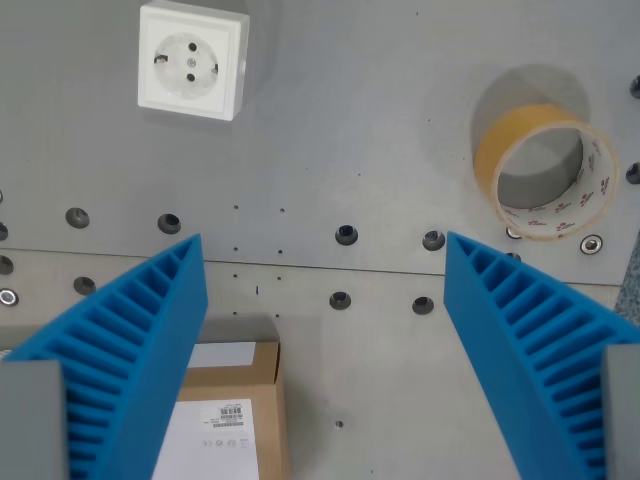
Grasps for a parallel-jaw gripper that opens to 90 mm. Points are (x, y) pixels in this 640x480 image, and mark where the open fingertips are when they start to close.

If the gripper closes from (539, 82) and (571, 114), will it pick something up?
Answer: No

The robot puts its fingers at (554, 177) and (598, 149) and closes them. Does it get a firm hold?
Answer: No

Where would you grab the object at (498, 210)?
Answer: [[568, 145], [602, 113]]

